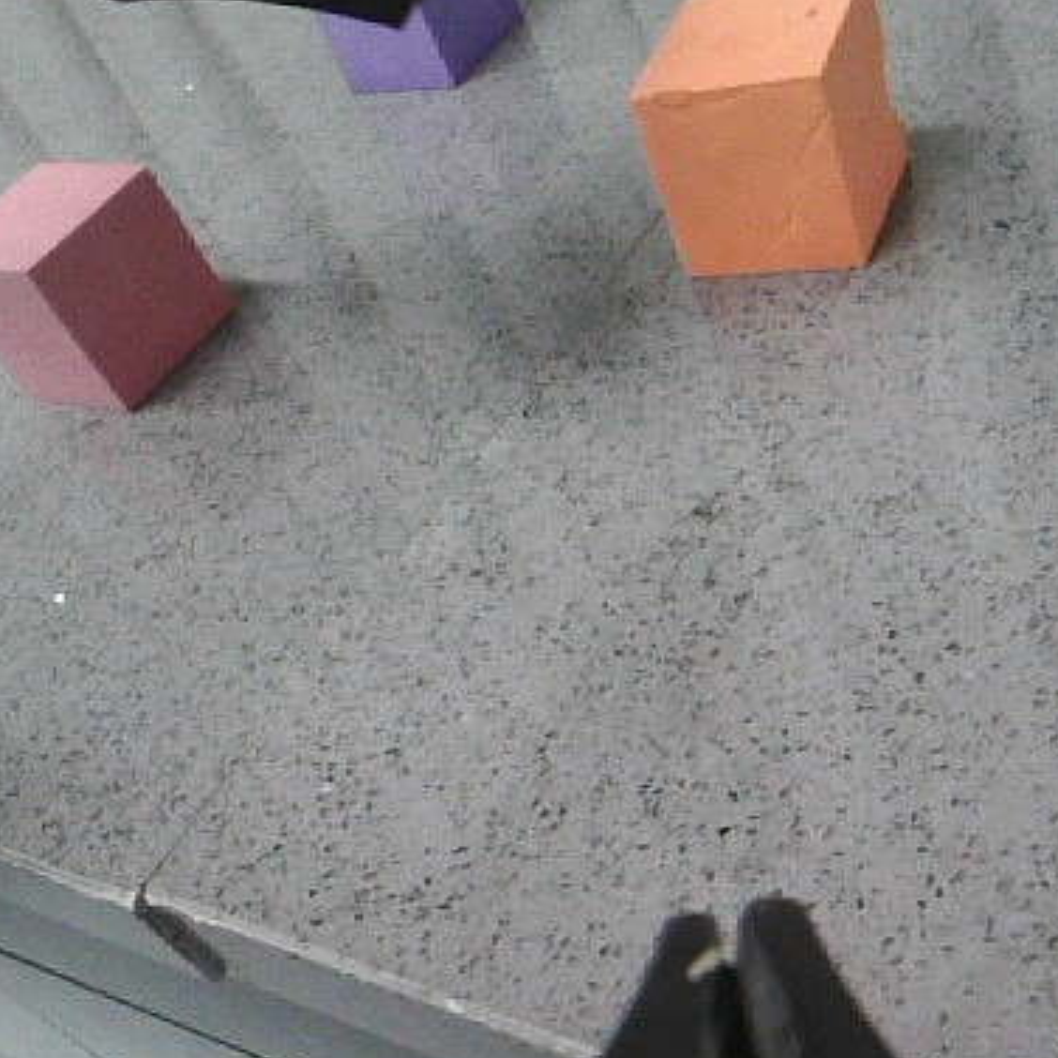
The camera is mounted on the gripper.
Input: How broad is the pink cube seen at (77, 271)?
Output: Approx. 79 millimetres.
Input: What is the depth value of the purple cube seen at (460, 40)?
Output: Approx. 583 millimetres.
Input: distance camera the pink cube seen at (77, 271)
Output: Approx. 452 millimetres.
